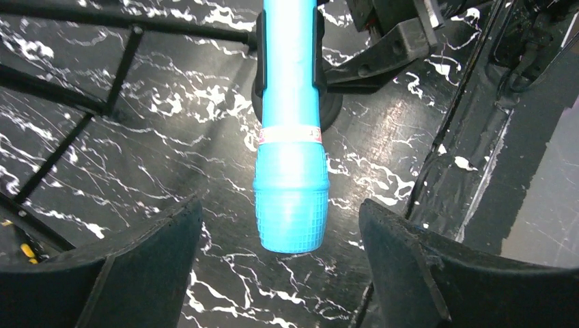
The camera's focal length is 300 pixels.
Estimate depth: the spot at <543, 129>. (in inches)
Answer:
About 14.2 inches
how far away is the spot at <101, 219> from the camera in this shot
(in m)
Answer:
About 0.380 meters
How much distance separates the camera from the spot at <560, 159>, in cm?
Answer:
About 35.9 centimeters
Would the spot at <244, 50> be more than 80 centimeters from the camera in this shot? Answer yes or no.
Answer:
No
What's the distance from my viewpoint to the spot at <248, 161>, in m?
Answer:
About 0.374 meters
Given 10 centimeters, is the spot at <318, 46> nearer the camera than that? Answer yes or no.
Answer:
No
